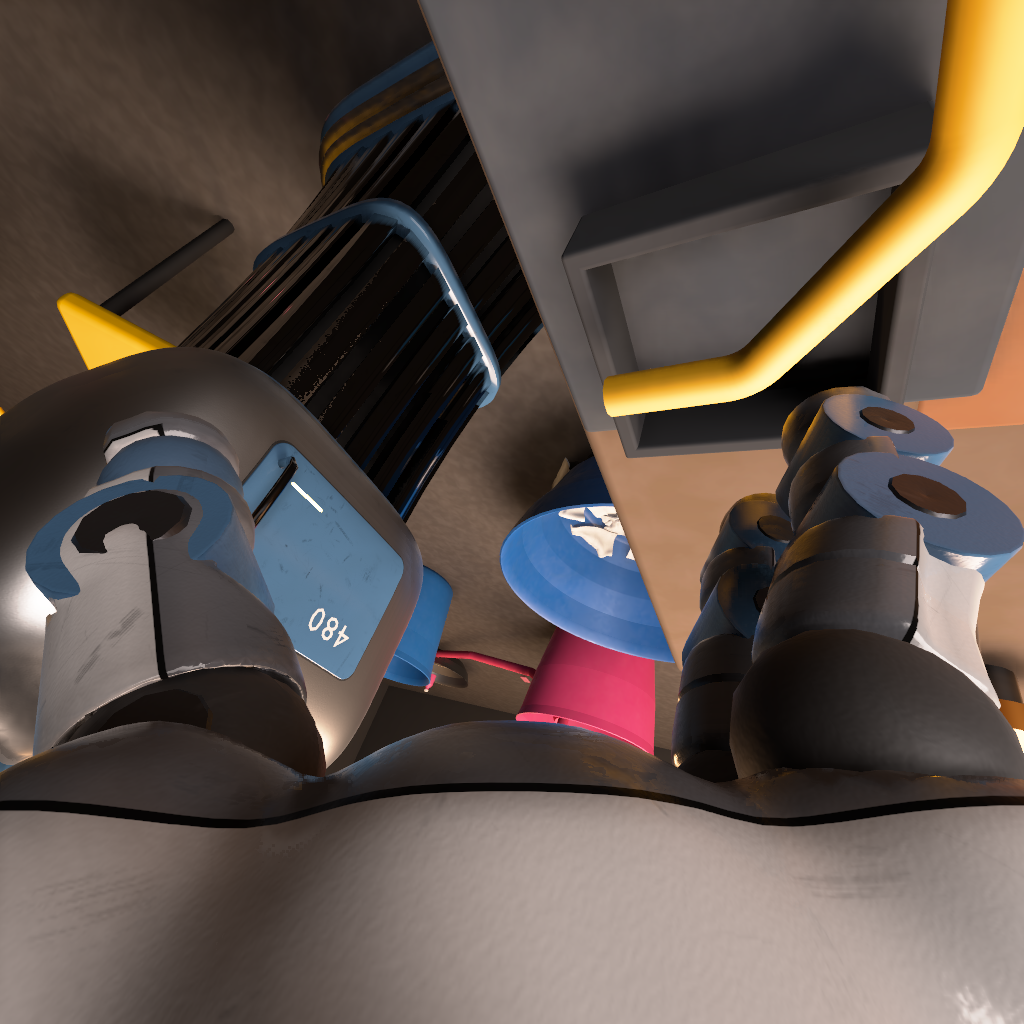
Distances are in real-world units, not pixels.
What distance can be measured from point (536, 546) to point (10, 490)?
1.404 meters

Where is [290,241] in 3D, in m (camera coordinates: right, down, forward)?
(-0.286, -0.349, 0.623)

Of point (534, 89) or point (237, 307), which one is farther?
point (237, 307)

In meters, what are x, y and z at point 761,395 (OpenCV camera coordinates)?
(0.120, -0.056, 0.232)

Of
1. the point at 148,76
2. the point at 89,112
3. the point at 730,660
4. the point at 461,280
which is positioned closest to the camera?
the point at 730,660

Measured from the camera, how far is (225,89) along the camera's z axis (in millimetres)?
1000

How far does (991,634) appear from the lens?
0.343 m

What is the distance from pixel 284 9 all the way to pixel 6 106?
90.5cm

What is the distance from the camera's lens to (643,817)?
1.27 inches

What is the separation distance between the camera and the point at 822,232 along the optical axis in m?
0.177

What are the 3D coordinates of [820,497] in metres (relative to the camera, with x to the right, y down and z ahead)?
(0.048, -0.002, 0.076)

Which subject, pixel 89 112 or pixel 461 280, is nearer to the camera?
pixel 461 280

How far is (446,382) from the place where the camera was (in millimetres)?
612

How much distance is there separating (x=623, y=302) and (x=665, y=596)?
29.3 cm

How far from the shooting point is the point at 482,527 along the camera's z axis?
2.079m

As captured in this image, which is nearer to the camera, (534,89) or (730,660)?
(730,660)

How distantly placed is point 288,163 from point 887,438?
138.4cm

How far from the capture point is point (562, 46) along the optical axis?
0.522ft

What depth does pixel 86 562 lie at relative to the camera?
0.066 meters

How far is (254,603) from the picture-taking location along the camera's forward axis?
0.227 feet

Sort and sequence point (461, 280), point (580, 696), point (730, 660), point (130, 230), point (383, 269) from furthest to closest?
point (580, 696), point (130, 230), point (461, 280), point (383, 269), point (730, 660)

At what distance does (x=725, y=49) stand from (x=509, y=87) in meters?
0.071

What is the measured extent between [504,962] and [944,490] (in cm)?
8.1
